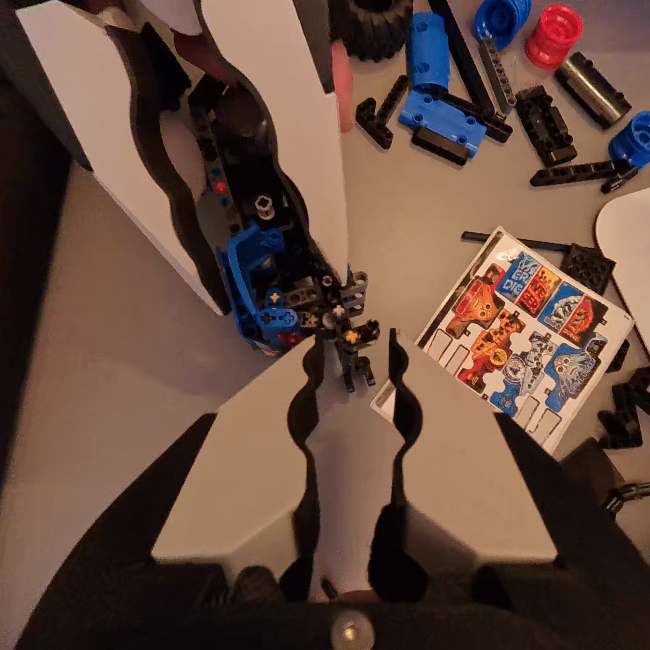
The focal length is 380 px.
Prompt: What's the distance to pixel (x=636, y=34) from the camera position, in inches? Reply in plain English.
Response: 12.0 inches.

Prompt: Which object lies further away from the lens, pixel (x=213, y=274) or pixel (x=432, y=173)? Reply in plain English.
Response: It's pixel (x=432, y=173).

Prompt: Pixel (x=365, y=92) is how far from pixel (x=29, y=549), in inches? Reply in plain English.
Response: About 13.0 inches apart.

Prompt: Could you figure out which of pixel (x=108, y=334) and pixel (x=616, y=108) is farther away? Reply in plain English.
Response: The farther one is pixel (x=616, y=108).

Prompt: Give me the range from the camera to pixel (x=29, y=549). In inches, please. Reply in plain English.
Response: Depth: 7.4 inches.

Prompt: Find the distance between pixel (x=365, y=92) and the camera. In inches, please. Reply in plain English.
Response: Depth: 10.9 inches.

Prompt: Give me the direct distance from pixel (x=636, y=34) to pixel (x=213, y=274). In inches, please. Reply in plain English.
Response: Estimated: 14.9 inches.

Prompt: Distance of pixel (x=616, y=108) relative to pixel (x=108, y=334), in inches? Reply in plain English.
Response: I get 14.3 inches.

